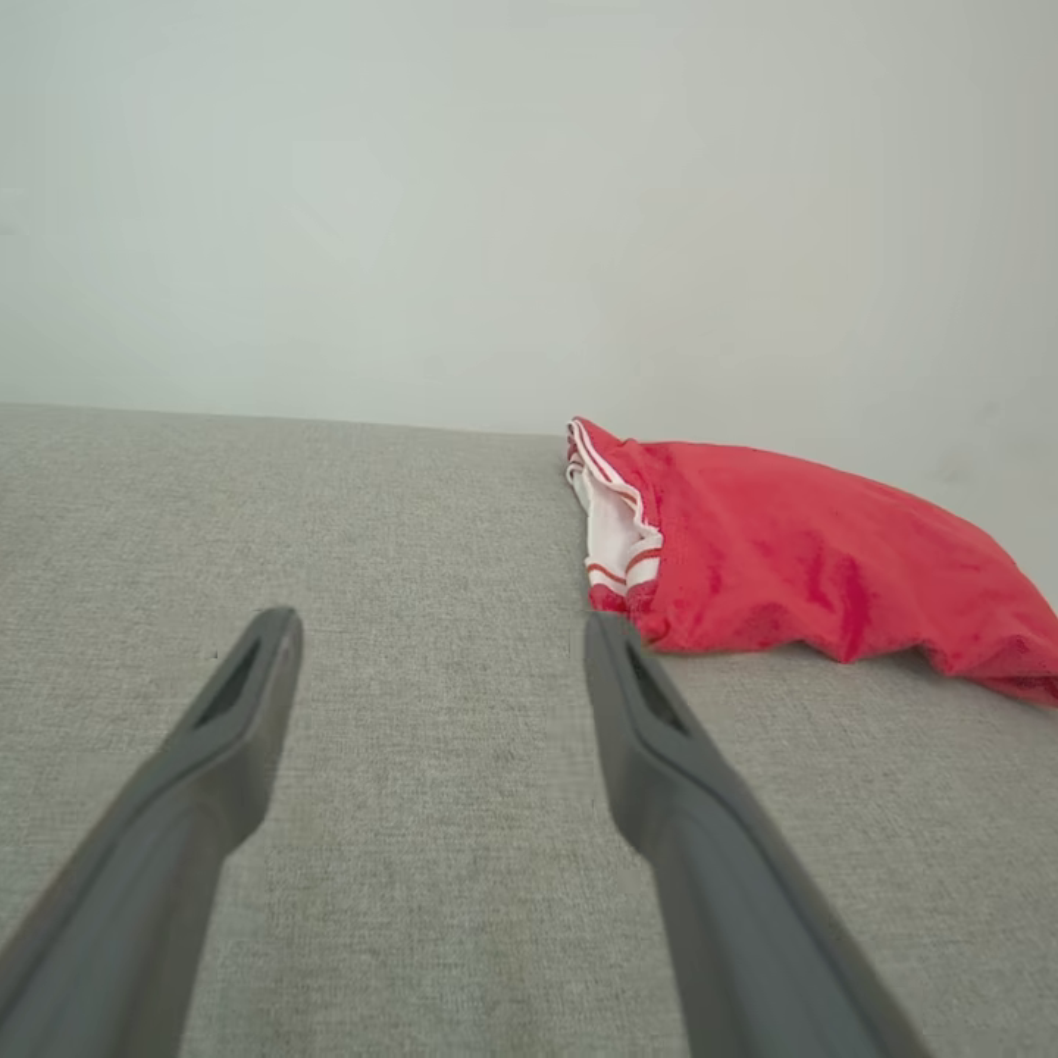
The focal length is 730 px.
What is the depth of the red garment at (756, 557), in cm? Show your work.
Real span ≈ 19.4 cm
Edge pixels: (589, 528), (1051, 609)
Span in the image = √((1051 − 589)² + (609 − 528)²) = 469 px
Depth = focal length × real span / span in the image = 730 × 19.4 / 469 = 30.2 cm
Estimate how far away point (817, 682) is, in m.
0.277
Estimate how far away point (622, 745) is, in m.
0.084
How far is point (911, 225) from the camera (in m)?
0.595
